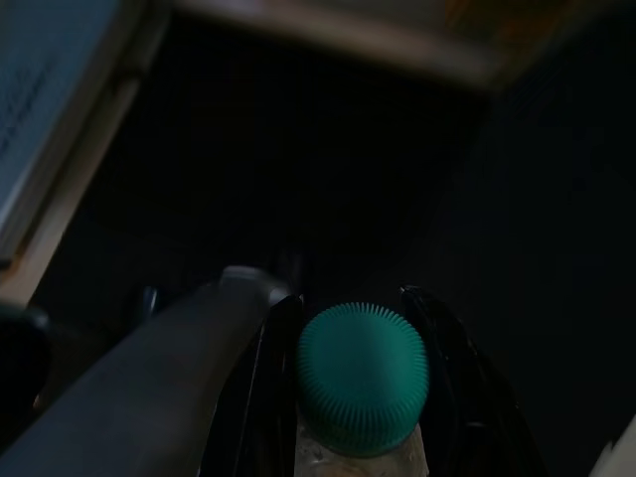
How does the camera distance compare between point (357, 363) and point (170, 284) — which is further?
point (170, 284)

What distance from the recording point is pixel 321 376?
7.5cm

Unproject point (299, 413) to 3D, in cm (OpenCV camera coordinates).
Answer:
(-0.4, 3.6, 7.8)

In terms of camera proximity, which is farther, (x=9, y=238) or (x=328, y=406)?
(x=9, y=238)

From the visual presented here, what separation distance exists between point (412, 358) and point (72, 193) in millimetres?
727

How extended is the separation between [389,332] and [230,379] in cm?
3.2

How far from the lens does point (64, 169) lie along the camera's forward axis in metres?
0.64

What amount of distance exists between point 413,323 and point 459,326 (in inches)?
0.42

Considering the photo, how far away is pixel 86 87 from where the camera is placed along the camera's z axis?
1.928 feet

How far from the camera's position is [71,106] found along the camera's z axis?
580 mm

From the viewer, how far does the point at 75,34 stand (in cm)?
53.1

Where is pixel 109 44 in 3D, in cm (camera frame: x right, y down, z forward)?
(-31.4, -27.7, 58.9)

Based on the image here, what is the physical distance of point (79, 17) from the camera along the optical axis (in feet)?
1.73

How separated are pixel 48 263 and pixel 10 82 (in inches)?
11.84

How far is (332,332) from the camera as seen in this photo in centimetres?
8.1

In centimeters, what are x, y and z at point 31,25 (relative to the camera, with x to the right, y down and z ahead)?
(-34.7, -24.5, 47.5)

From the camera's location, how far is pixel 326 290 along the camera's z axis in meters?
0.59

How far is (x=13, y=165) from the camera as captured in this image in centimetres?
54.0

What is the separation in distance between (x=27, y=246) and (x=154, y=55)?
370mm

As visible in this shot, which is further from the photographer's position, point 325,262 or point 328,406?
point 325,262
